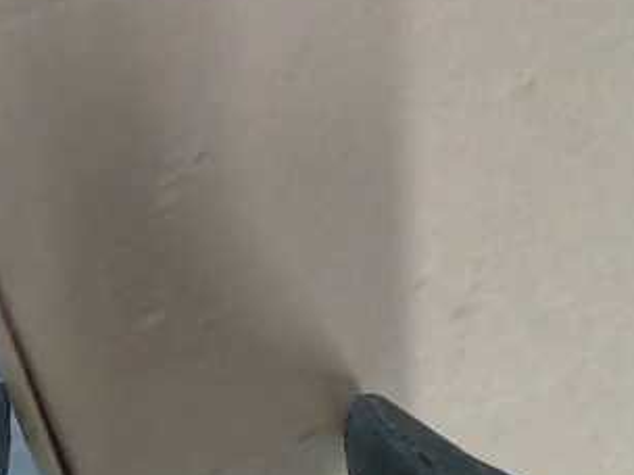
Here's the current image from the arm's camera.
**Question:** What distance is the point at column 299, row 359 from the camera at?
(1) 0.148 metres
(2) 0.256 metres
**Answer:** (1)

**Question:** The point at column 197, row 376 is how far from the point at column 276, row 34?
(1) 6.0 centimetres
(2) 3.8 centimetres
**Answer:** (1)

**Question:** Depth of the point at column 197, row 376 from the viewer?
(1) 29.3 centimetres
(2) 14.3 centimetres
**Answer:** (2)

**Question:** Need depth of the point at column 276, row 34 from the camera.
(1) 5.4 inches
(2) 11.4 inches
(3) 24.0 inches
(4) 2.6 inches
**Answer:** (1)

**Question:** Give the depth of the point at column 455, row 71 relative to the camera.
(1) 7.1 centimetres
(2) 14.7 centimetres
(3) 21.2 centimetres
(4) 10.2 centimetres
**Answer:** (2)

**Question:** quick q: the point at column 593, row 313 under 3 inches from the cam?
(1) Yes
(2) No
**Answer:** (2)

